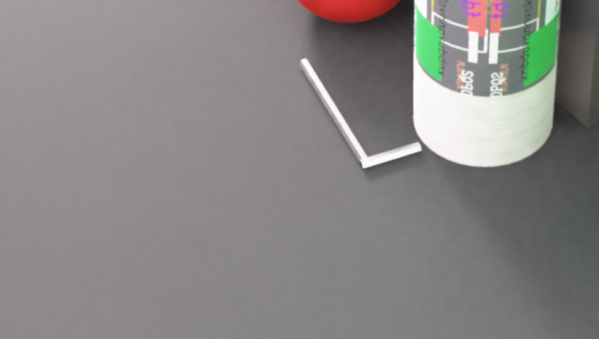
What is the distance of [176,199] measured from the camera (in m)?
0.897

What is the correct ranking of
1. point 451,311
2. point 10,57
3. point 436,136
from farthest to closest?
point 10,57 > point 436,136 > point 451,311

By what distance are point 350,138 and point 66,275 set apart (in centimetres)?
13.8

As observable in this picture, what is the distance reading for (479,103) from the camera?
0.880 meters

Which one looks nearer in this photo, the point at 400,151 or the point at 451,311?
the point at 451,311

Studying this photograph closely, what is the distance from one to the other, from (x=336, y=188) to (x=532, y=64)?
0.098m

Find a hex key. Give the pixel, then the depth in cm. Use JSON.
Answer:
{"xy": [347, 131], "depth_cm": 91.8}

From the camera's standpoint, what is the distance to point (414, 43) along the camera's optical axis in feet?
2.932

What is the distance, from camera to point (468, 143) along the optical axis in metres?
0.897

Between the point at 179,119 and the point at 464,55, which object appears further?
the point at 179,119

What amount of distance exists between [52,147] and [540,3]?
0.221 m

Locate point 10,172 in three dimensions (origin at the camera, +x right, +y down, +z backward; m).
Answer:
(-0.123, 0.001, -0.911)

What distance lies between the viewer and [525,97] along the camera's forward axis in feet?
2.897

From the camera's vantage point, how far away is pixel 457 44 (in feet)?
2.828

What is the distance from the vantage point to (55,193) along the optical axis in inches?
35.50

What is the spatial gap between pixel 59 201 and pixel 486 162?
0.180 metres

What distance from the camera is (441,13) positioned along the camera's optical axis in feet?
2.810

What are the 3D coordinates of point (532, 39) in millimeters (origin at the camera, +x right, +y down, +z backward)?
(94, -52, -862)
